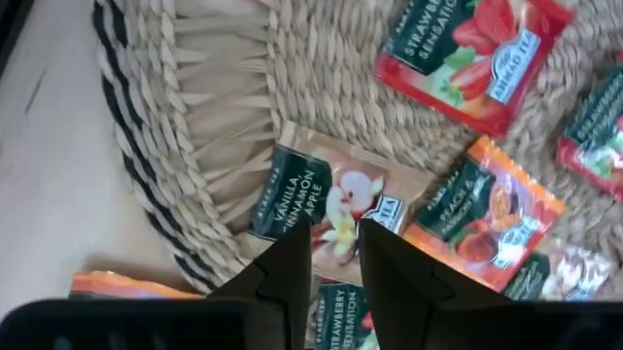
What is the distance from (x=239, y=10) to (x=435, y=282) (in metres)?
0.117

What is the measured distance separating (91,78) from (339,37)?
0.323ft

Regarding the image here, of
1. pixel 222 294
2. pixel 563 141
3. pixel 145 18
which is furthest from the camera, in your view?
pixel 563 141

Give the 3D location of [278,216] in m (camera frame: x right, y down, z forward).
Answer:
(-0.015, 0.019, 0.152)

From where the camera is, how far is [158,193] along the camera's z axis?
0.140 m

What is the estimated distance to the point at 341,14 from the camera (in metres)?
0.136

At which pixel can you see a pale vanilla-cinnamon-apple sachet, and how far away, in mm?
(331,201), 154 mm

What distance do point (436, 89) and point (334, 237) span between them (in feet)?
0.270

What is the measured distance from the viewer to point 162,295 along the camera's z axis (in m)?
0.151

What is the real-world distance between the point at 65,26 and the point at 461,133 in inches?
6.76

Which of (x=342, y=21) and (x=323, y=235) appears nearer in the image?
(x=342, y=21)

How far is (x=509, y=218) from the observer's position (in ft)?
0.586

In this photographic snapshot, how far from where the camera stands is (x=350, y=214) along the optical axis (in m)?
0.157

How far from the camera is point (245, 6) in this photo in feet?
0.420

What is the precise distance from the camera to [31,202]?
5.20 inches

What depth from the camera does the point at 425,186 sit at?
0.541ft

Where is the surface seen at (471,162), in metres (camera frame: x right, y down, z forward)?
(0.079, -0.006, 0.166)

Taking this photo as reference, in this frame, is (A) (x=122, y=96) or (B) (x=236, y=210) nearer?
(A) (x=122, y=96)
